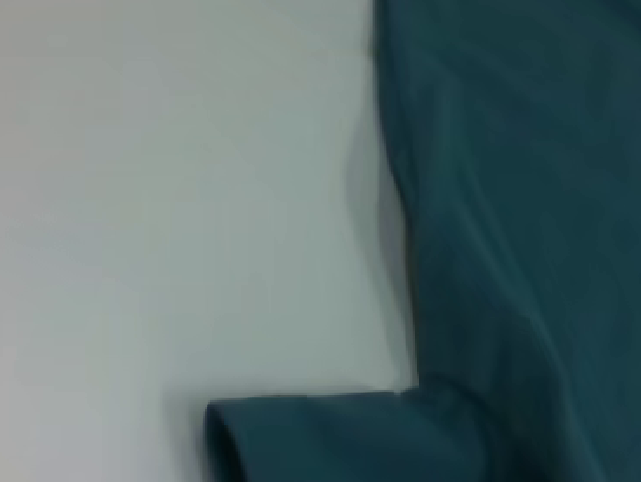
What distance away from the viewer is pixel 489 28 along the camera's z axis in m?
0.446

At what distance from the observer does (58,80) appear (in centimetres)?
27.3

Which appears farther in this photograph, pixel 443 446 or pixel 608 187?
pixel 608 187

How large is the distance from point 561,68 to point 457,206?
0.479 feet

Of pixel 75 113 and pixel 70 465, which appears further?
pixel 75 113

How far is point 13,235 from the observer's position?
0.234m

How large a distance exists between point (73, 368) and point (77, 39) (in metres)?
0.106

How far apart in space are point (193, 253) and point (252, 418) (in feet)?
0.156

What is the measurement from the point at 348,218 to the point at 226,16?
79 millimetres

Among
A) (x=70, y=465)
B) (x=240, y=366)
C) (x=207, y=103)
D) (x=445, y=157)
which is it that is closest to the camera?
(x=70, y=465)

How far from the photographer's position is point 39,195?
24.6 centimetres

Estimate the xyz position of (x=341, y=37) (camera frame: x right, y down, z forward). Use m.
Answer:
(0.007, -0.071, 0.375)

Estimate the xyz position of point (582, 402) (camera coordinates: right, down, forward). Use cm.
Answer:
(7.9, 4.9, 31.9)

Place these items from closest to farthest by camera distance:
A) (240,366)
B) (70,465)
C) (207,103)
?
1. (70,465)
2. (240,366)
3. (207,103)

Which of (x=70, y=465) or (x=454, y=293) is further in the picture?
(x=454, y=293)

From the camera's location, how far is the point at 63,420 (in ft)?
0.695

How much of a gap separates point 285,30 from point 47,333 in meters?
0.167

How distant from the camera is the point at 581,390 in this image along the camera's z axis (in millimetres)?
323

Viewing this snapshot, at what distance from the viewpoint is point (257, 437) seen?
238 mm

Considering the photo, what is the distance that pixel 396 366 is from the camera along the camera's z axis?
28.4 centimetres

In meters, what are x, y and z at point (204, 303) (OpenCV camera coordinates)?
(-0.028, 0.015, 0.256)

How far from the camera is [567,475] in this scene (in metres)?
0.274

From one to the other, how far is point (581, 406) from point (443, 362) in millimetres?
53
